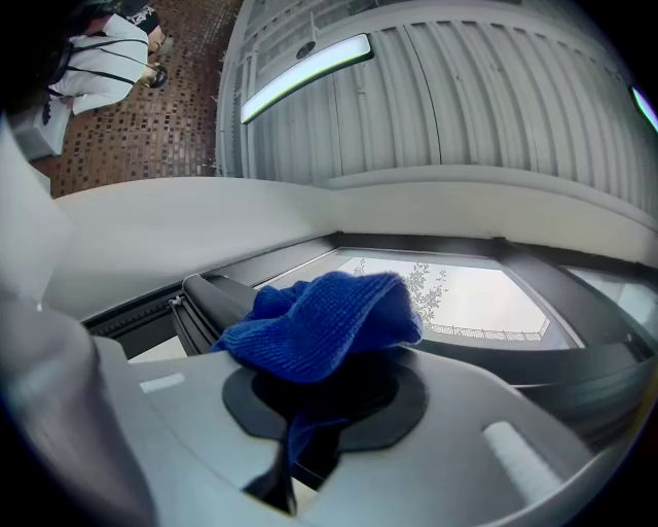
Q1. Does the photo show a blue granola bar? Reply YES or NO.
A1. NO

Q2. At which pixel can you see a dark bar, and how far away, in centimetres?
A2. (211, 297), 21.1 cm

Q3. Locate any cloth and estimate the distance from the camera (centimetres).
A3. (321, 323), 6.4 cm

Q4. the depth at the point at (345, 236)? Give it in centimetres.
A4. 101.3 cm

